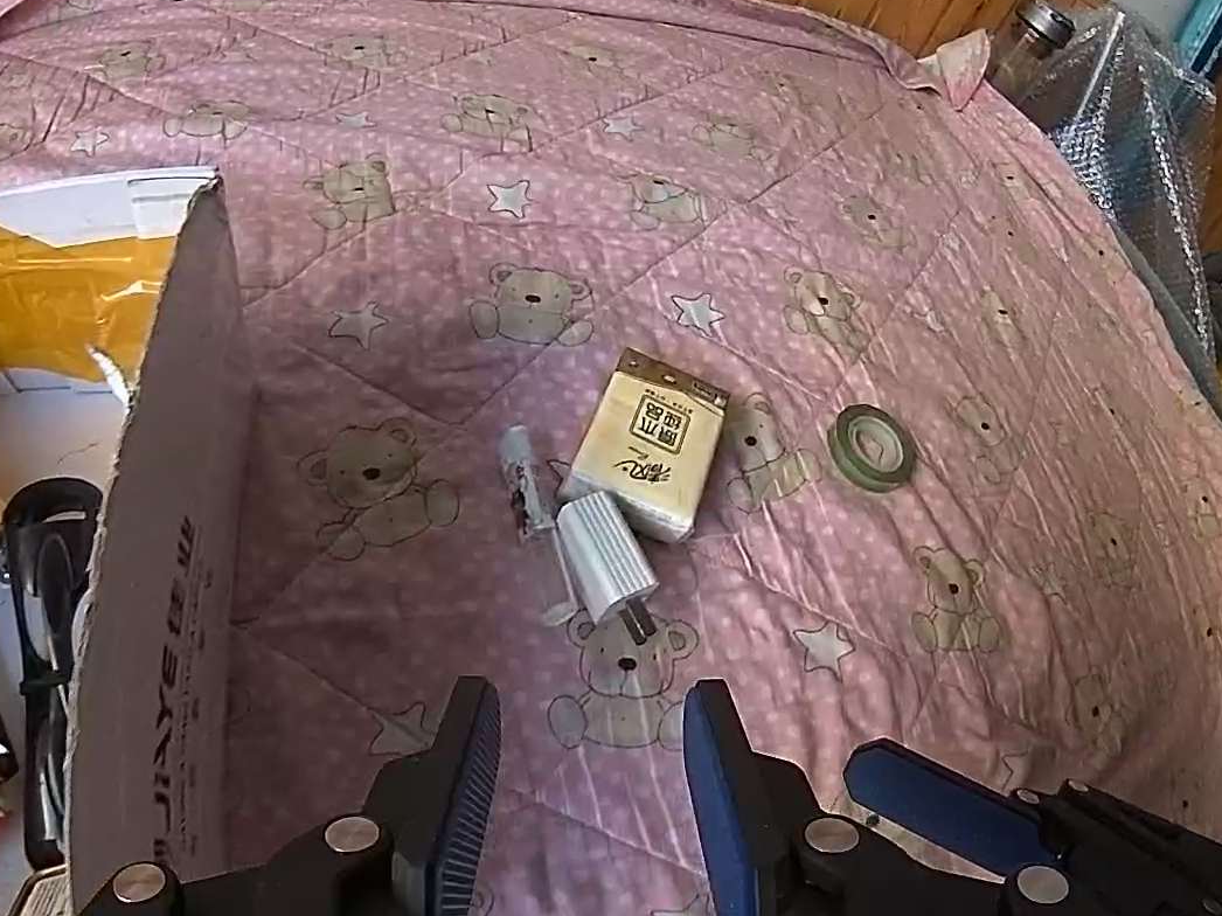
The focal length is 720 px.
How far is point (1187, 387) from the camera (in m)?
0.500
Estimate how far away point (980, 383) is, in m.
0.414
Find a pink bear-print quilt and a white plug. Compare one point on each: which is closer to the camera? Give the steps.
Pink bear-print quilt: pixel (494, 166), depth ~ 37.7 cm
White plug: pixel (611, 571), depth ~ 26.2 cm
Comparison: 26.2 < 37.7
Closer to the camera: white plug
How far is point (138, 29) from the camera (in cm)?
37.8
